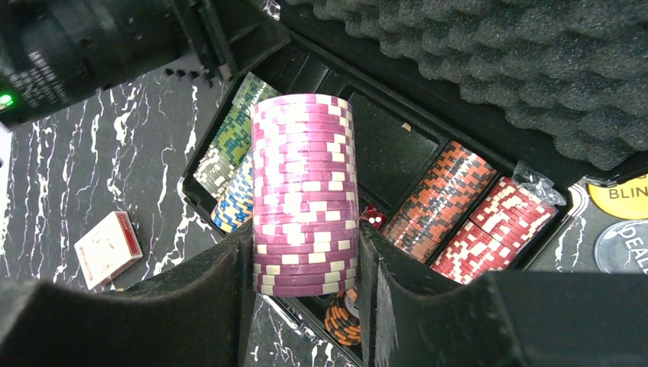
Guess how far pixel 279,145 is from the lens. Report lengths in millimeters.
112 millimeters
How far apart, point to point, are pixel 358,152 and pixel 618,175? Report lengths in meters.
0.179 meters
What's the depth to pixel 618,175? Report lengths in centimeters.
18.5 centimeters
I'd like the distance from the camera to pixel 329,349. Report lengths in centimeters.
31.3 centimeters
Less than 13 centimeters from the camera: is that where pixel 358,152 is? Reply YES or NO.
NO
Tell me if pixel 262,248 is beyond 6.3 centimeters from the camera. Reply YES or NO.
YES
